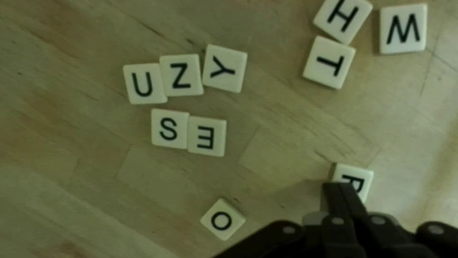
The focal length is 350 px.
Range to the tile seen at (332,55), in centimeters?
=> 15.5 centimeters
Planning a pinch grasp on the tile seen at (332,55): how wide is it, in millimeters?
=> 18 millimeters
